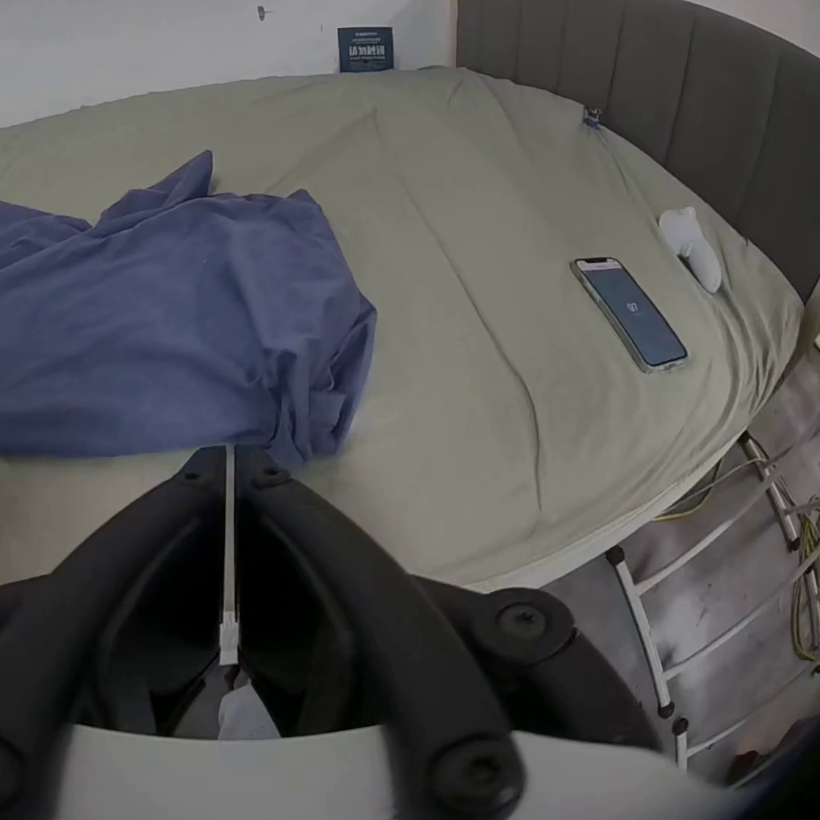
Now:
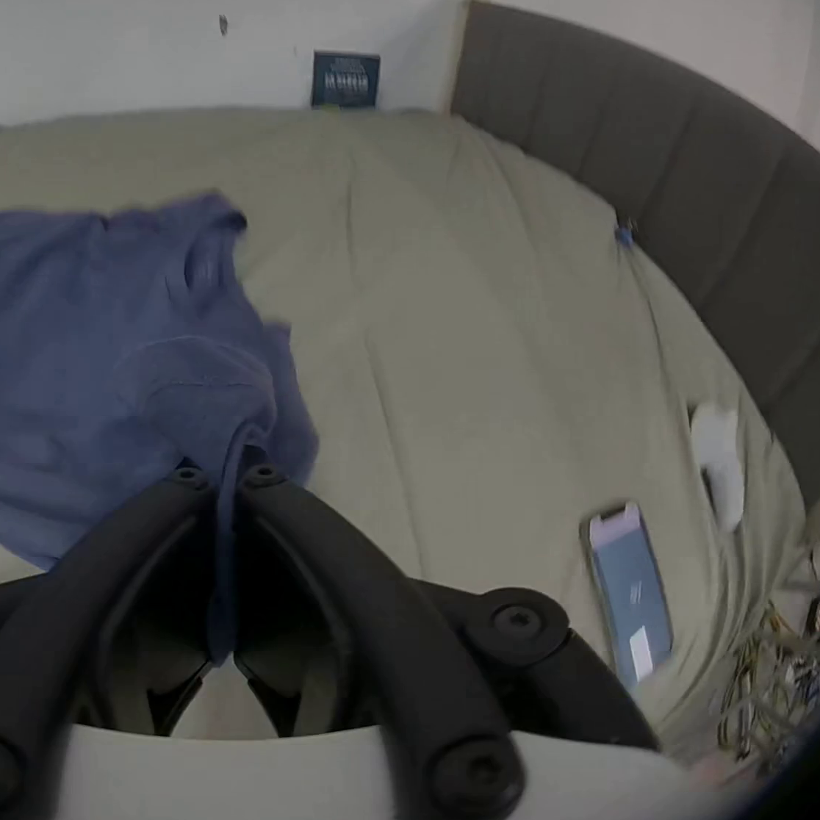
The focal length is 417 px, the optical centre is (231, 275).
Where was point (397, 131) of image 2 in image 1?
[410, 78]
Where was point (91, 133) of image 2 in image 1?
[167, 100]
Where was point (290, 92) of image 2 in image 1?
[322, 62]
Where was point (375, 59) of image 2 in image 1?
[387, 30]
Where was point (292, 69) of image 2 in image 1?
[321, 43]
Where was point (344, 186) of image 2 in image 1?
[370, 107]
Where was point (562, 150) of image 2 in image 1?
[540, 72]
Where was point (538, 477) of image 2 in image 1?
[527, 229]
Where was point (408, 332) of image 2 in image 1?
[423, 167]
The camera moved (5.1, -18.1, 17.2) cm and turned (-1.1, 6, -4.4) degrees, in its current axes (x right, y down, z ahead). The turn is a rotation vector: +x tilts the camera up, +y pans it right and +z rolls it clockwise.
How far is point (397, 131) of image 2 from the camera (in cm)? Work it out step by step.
Match in image 1: (410, 78)
Lens distortion: too large to triangulate
Depth by eye ≈ 73.0 cm
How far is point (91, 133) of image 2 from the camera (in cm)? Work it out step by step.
Match in image 1: (167, 100)
Lens distortion: too large to triangulate
Depth by eye ≈ 74.6 cm
